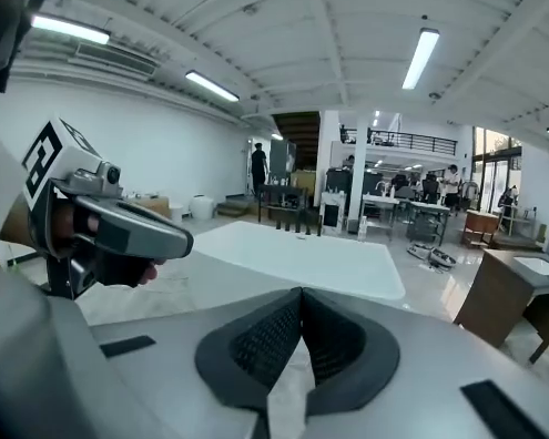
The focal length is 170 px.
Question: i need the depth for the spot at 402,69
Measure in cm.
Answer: Estimated at 142.9 centimetres.

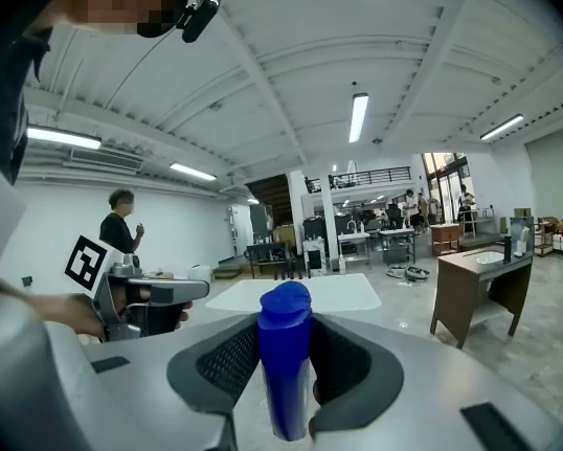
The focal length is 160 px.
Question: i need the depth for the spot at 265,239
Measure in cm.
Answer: Estimated at 417.7 centimetres.

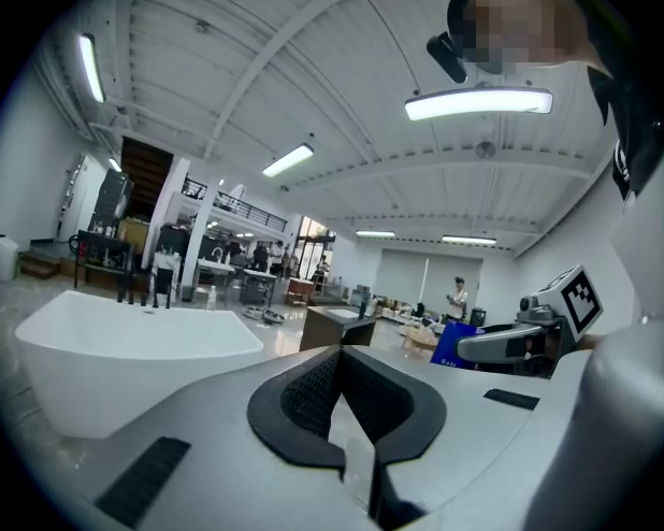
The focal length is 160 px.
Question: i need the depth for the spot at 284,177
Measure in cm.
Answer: Estimated at 315.9 centimetres.

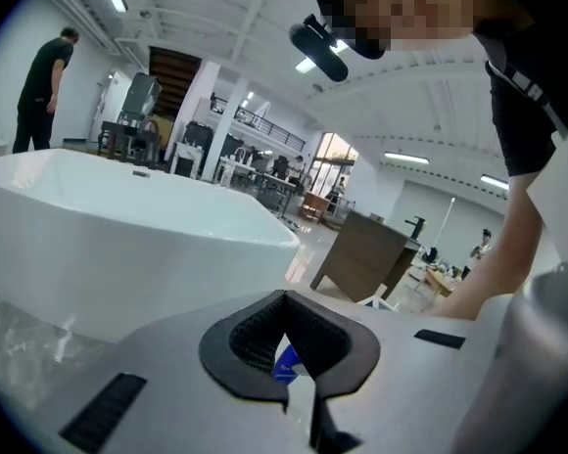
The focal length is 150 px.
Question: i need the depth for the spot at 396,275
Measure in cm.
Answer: Estimated at 128.4 centimetres.

